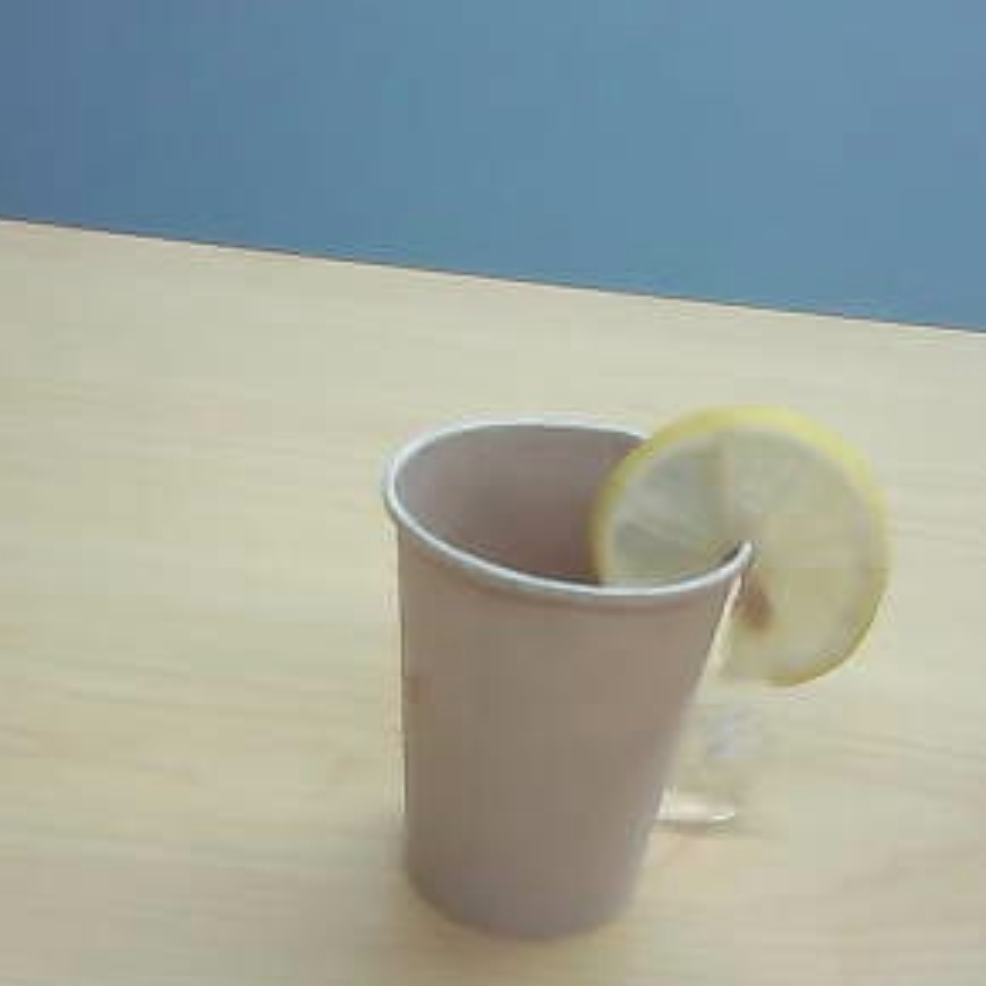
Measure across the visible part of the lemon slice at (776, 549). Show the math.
Actual size ≈ 5.6 cm
Endpoints: (639, 447), (870, 620)
Apparent size = √((870 − 639)² + (620 − 447)²) = 289 px
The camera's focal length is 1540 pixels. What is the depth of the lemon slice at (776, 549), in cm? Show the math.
Depth = focal length × actual size / apparent size = 1540 × 5.6 / 289 = 29.8 cm
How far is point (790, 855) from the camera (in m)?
0.362
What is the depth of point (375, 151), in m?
0.681
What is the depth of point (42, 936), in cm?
31.7
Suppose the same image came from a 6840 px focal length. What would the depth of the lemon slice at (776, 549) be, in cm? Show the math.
Depth = focal length × actual size / apparent size = 6840 × 5.6 / 289 = 132.5 cm
